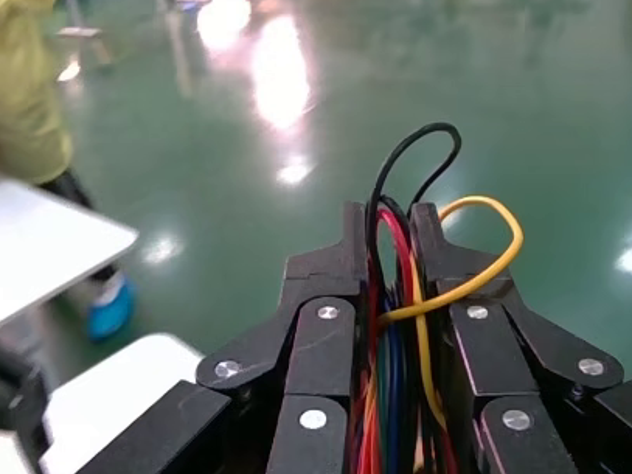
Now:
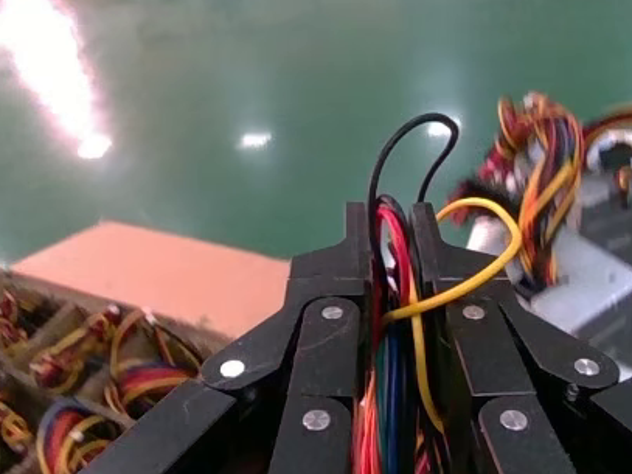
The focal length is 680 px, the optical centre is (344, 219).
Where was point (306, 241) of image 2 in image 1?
hidden
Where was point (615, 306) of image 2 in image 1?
out of view
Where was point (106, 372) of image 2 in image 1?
out of view
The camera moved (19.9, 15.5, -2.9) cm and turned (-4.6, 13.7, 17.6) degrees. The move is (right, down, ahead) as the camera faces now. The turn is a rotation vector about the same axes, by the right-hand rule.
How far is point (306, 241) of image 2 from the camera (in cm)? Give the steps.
Same point in image 1: hidden, so can't triangulate
Depth: about 214.4 cm
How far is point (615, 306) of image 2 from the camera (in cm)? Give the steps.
Same point in image 1: out of view, so can't triangulate
Depth: about 38.5 cm
